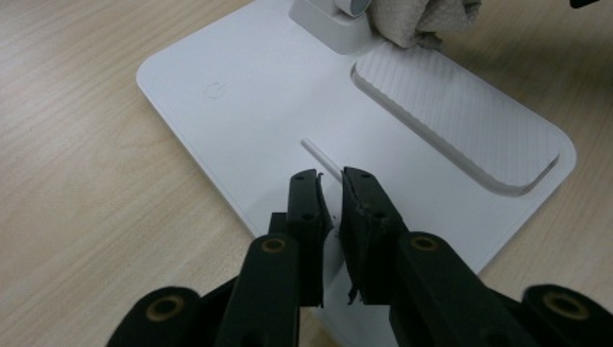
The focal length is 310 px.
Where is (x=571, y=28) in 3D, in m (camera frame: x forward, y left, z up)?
(0.191, -0.162, 0.089)

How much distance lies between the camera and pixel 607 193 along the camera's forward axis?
13.5 centimetres

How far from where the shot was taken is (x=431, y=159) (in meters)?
0.128

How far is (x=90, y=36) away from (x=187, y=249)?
15.6cm

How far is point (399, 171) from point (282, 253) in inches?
2.98

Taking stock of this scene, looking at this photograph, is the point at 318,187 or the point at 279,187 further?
the point at 279,187

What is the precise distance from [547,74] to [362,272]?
6.75 inches

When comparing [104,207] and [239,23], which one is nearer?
[104,207]

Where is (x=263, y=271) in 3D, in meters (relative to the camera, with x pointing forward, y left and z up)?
(0.060, 0.008, -0.019)

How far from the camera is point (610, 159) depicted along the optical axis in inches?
5.66

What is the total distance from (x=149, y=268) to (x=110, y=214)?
31 millimetres

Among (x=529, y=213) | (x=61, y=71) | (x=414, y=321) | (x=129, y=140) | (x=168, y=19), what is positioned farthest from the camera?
(x=168, y=19)

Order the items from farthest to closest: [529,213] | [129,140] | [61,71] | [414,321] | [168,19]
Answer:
1. [168,19]
2. [61,71]
3. [129,140]
4. [529,213]
5. [414,321]

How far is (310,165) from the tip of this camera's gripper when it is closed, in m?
0.019

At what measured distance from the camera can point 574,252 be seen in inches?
4.79

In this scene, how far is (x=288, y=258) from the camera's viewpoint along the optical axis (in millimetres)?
64

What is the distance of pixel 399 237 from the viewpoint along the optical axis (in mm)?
71

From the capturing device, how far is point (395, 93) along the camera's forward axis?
139 mm

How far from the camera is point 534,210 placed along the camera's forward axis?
117 millimetres

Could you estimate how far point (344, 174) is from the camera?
9.6 cm

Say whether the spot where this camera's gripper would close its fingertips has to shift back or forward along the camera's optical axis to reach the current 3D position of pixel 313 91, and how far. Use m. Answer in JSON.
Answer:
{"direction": "forward", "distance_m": 0.032}

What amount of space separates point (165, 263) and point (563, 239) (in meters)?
0.157

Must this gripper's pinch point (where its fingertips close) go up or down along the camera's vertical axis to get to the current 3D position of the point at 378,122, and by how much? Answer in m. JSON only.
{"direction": "up", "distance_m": 0.030}

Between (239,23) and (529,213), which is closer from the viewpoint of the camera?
(529,213)

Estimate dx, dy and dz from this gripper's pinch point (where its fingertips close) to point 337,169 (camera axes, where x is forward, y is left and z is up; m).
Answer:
(0.003, -0.002, 0.009)

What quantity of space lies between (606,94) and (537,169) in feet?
0.297

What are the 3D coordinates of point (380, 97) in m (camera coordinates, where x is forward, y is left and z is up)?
(0.140, -0.033, 0.034)
